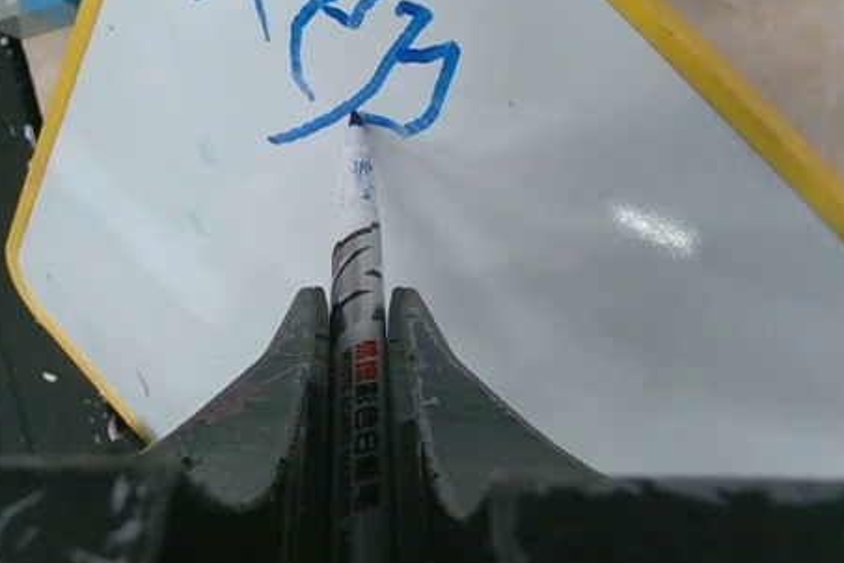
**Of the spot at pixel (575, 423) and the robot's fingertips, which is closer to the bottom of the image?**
The spot at pixel (575, 423)

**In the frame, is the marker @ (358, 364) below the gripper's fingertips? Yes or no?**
Yes

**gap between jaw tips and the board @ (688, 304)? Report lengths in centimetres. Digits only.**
7.0

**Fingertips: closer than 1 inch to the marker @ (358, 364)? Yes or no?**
No

